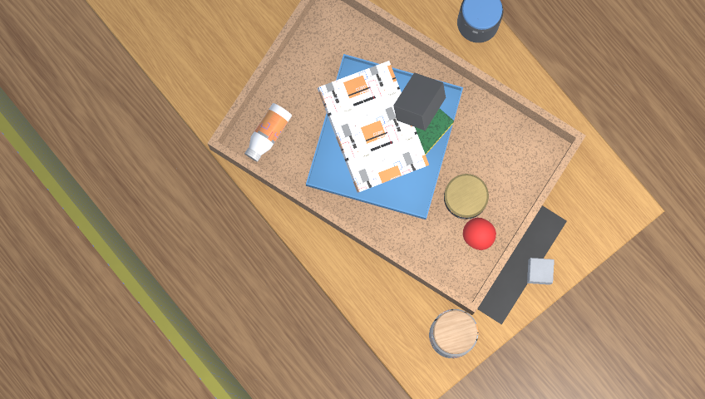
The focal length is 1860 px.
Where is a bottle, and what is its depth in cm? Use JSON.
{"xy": [268, 131], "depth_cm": 356.3}
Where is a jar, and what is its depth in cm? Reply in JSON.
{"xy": [480, 19], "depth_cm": 352.0}
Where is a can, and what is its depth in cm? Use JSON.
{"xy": [465, 196], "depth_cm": 355.8}
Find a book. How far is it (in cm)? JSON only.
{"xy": [372, 127], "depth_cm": 352.6}
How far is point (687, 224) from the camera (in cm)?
439.5
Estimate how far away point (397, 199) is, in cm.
358.9
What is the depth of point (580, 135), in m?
3.54
